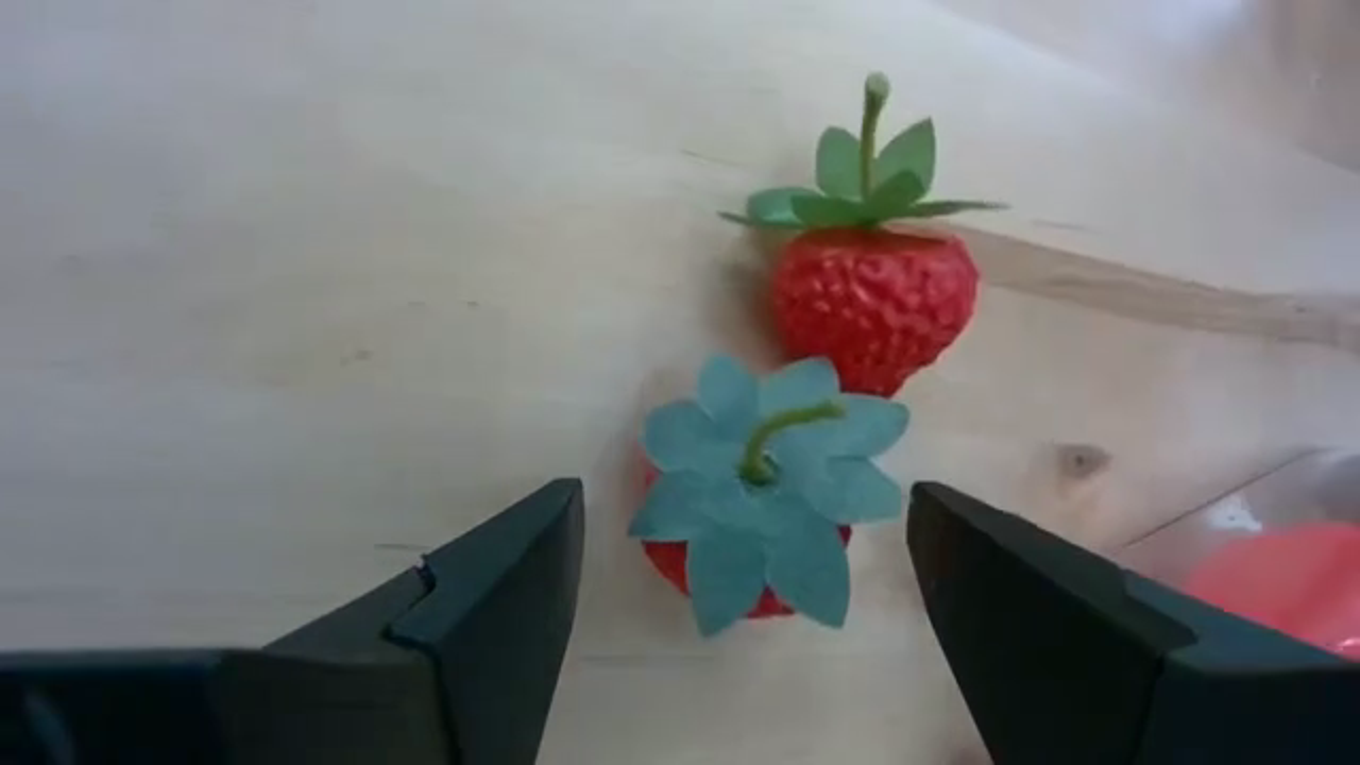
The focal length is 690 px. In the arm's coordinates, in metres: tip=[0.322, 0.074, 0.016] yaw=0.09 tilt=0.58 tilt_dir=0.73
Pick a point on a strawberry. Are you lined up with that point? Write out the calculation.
Strawberry: at (876, 285)
Going straight down, the gripper lands at: (749, 508)
Offset right in the image ≈ 0.013 m
Offset up in the image ≈ 0.035 m
Image right, in the arm's axes = (cos(yaw), sin(yaw)) = (cos(0.09), sin(0.09)) = (0.996, 0.090)
Image up, in the arm's axes = (-sin(yaw), cos(yaw)) = (-0.090, 0.996)
Move = offset right · image right + offset up · image up = 0.013 · (0.996, 0.090) + 0.035 · (-0.090, 0.996) = (0.010, 0.036) m
Goal = tip + move = (0.322, 0.074) + (0.010, 0.036) = (0.332, 0.110) m
Length of the move = √(0.010² + 0.036²) = 0.037 m
Lined up (within 0.02 m)? 0.037 ≥ 0.02, so no
